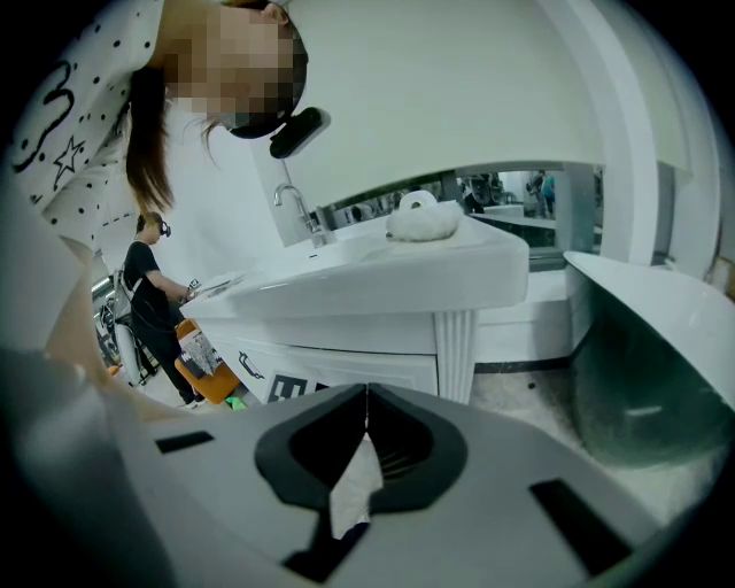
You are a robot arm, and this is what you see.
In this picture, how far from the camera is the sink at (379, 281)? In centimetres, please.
15.0 centimetres or so.
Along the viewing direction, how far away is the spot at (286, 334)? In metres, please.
Close to 0.321 metres.
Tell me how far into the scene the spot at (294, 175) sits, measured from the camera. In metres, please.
About 0.778 metres from the camera.
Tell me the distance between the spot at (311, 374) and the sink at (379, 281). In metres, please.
I'd say 0.316 metres.
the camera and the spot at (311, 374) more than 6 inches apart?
Yes.
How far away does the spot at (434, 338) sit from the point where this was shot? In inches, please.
It's roughly 8.3 inches from the lens.
